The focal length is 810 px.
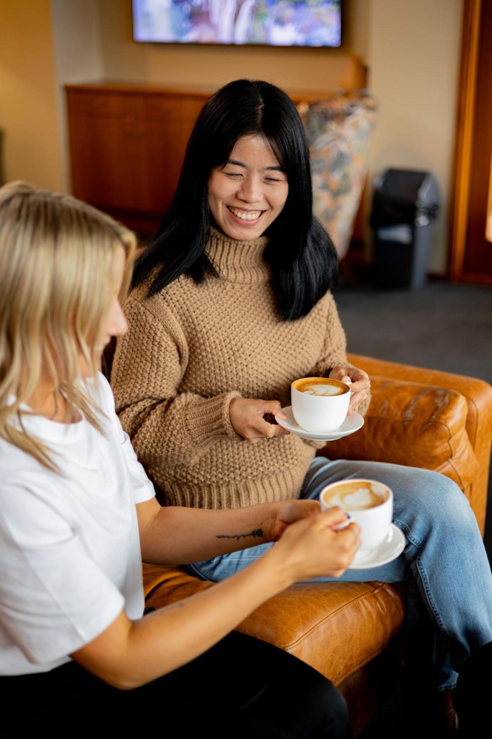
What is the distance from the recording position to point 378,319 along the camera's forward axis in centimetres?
439

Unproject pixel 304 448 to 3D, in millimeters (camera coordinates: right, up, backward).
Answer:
(120, -161, -1660)

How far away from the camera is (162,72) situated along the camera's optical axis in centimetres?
623

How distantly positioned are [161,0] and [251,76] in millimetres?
862

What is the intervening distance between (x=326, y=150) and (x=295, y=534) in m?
3.39

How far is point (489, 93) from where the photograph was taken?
14.6 feet

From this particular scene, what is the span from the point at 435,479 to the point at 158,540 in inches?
23.8

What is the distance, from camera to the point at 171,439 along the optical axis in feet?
4.90

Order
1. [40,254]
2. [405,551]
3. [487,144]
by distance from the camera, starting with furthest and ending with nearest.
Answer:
[487,144] > [405,551] > [40,254]

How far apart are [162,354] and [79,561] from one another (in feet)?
2.05

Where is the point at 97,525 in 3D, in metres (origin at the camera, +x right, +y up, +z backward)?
(-0.19, -0.20, -1.04)

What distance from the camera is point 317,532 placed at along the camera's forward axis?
3.35 feet

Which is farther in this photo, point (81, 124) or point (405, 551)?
point (81, 124)

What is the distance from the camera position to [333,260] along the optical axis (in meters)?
1.77

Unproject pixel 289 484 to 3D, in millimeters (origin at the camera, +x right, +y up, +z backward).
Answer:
(88, -231, -1635)

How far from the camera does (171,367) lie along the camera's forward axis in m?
1.53

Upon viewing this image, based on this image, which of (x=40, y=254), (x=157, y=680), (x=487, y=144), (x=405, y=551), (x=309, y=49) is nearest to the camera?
(x=40, y=254)

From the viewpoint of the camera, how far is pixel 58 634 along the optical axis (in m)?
0.93

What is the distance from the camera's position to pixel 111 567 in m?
1.09

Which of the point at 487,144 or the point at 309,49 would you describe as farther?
the point at 309,49

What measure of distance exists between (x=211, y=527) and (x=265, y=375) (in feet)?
1.35

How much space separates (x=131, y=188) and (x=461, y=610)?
5133 millimetres

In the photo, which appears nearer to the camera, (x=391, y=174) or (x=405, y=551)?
(x=405, y=551)
